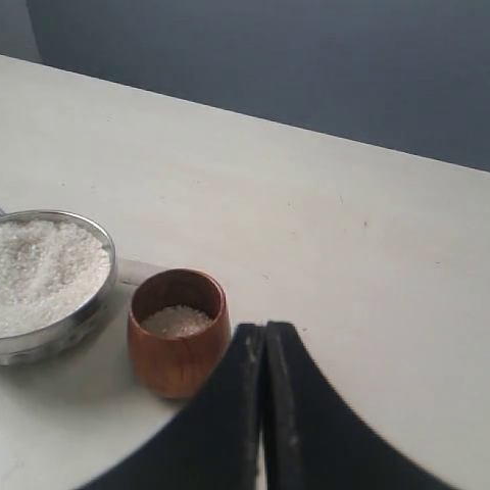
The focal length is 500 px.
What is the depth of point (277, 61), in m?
0.989
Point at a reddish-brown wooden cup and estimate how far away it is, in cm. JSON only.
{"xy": [172, 364], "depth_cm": 33.2}
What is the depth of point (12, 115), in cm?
69.0
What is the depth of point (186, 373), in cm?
33.8
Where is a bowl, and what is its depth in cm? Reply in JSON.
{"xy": [36, 346], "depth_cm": 34.4}
